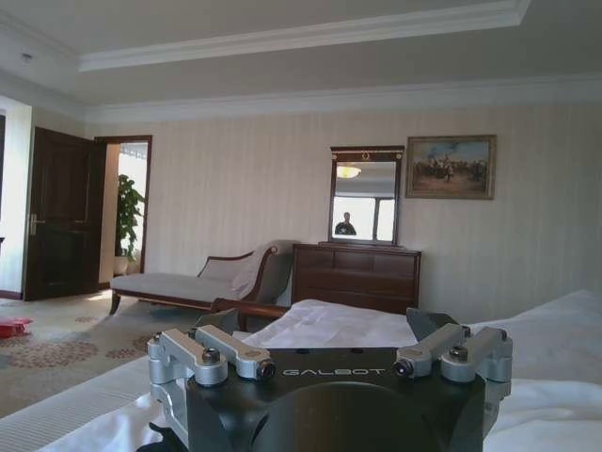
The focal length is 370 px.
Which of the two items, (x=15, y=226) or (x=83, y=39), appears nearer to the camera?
(x=83, y=39)

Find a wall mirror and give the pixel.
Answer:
(366,196)

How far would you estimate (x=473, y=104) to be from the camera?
346.8 centimetres

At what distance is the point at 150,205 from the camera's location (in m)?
4.500

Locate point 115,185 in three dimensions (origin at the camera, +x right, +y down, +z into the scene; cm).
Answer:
(-250.2, -59.5, 496.5)

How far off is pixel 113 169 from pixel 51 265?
1.418m

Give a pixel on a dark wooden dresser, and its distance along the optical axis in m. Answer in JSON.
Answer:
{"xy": [356, 276], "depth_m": 3.304}

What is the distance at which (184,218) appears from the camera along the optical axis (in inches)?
171.84

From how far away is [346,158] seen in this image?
3.780 metres

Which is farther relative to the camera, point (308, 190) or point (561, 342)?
point (308, 190)

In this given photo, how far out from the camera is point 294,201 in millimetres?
3976

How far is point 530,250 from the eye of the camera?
3.291m

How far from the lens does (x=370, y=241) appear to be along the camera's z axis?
371.3cm

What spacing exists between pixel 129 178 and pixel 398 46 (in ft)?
12.726

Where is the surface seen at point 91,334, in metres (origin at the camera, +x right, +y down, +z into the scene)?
(-1.763, 0.878, 3.099)

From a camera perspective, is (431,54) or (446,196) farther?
(446,196)

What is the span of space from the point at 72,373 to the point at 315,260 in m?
2.015

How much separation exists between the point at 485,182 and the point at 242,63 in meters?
2.470

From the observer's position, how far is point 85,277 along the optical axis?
15.196 feet
